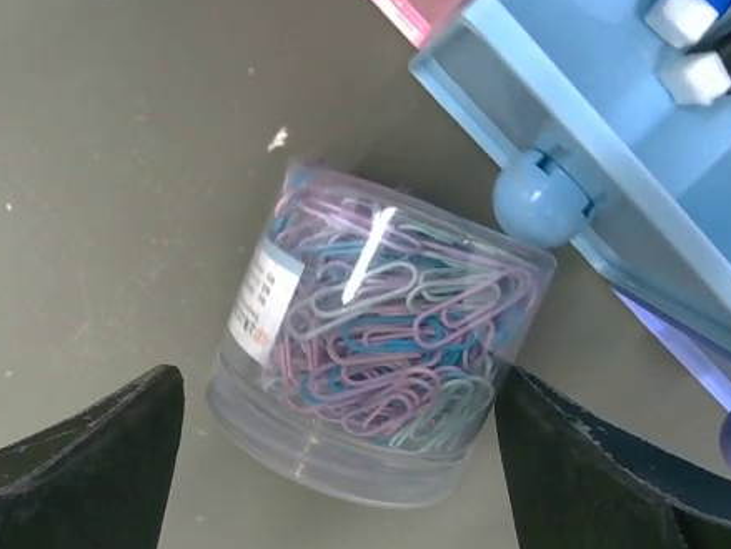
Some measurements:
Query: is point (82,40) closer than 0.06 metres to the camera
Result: No
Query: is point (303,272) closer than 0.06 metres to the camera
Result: No
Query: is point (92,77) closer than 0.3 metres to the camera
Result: Yes
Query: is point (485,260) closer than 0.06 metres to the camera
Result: No
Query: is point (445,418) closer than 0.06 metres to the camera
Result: No
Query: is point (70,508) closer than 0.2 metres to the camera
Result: Yes
